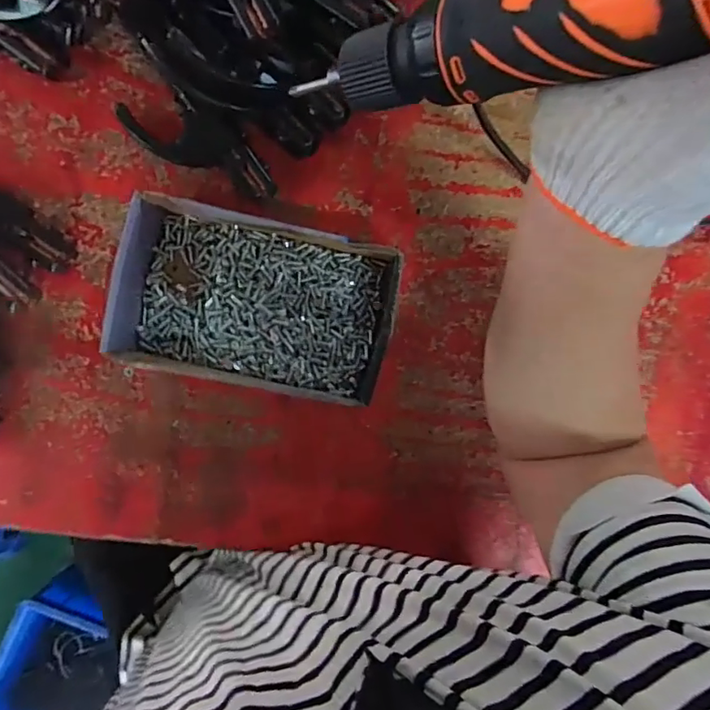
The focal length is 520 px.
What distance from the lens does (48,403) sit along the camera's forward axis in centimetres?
42.8

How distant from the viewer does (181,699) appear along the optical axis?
273 mm

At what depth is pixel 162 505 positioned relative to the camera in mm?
437

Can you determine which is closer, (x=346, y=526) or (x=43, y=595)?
(x=346, y=526)

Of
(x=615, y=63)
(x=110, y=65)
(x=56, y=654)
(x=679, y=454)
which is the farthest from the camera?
(x=56, y=654)

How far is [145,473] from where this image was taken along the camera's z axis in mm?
432

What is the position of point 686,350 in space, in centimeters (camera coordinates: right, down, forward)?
(29.0, -0.5, 45.0)

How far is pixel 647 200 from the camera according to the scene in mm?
168

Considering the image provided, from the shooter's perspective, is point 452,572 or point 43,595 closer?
point 452,572

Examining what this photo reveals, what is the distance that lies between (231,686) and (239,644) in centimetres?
4.4

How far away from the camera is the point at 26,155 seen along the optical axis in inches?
16.33

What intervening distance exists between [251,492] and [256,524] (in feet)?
0.088

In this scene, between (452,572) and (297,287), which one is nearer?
(452,572)

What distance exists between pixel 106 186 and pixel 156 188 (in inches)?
1.58

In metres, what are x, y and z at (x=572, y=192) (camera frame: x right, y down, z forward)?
(0.081, -0.061, 0.191)

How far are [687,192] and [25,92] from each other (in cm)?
47.5

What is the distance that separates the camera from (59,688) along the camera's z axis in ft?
3.807

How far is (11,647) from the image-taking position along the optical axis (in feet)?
3.524

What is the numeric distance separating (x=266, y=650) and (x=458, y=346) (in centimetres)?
26.3

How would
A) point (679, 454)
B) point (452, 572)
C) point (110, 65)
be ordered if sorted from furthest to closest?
1. point (679, 454)
2. point (110, 65)
3. point (452, 572)

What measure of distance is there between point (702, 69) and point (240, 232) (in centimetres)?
33.3

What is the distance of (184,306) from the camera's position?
1.376ft

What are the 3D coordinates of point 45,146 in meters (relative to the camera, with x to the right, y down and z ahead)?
(-0.248, -0.167, 0.416)
